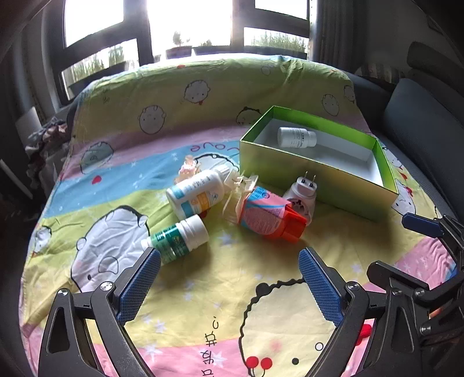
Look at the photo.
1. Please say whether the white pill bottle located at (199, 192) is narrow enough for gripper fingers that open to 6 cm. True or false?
True.
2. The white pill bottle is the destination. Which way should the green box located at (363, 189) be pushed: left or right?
Left.
